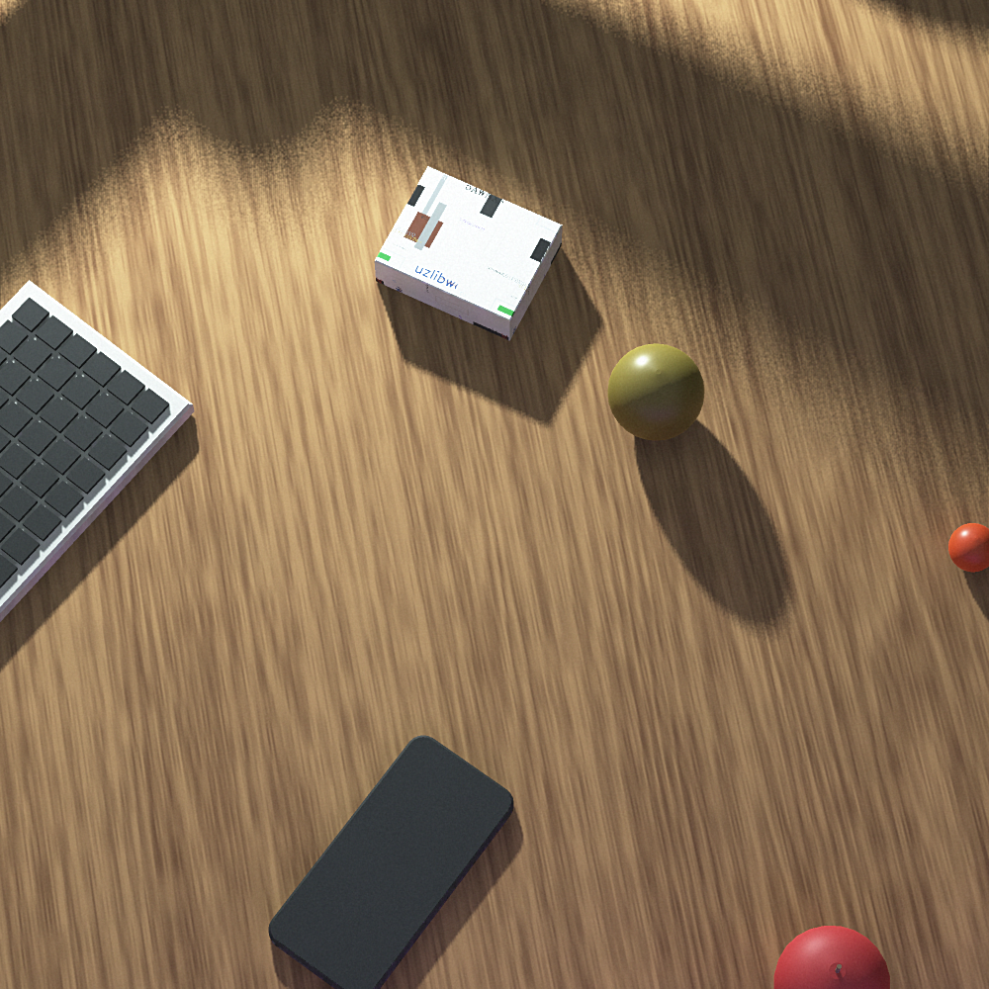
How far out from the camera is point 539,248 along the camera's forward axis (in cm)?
186.1

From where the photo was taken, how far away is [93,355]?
185.0 centimetres

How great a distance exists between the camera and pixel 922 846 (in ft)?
5.739

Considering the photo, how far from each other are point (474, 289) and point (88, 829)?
390 mm

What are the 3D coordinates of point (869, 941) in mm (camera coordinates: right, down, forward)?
(203, 242, 1686)

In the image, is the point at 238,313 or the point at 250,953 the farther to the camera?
the point at 238,313

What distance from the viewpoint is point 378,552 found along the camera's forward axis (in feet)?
5.961

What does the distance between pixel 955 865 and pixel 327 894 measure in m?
0.351

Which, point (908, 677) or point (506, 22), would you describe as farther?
point (506, 22)

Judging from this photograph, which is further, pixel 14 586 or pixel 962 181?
pixel 962 181

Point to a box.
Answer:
[468,253]

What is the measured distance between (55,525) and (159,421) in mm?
88

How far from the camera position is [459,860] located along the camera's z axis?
173.7 centimetres

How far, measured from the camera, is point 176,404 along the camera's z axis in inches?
72.34

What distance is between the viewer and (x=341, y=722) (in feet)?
5.830

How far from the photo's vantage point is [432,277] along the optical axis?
185.3 cm

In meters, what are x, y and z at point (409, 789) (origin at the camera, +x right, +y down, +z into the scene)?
(-0.048, 0.166, 1.753)

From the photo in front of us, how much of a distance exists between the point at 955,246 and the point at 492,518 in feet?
1.093

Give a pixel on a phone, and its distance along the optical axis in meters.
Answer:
[391, 866], 1.736 meters
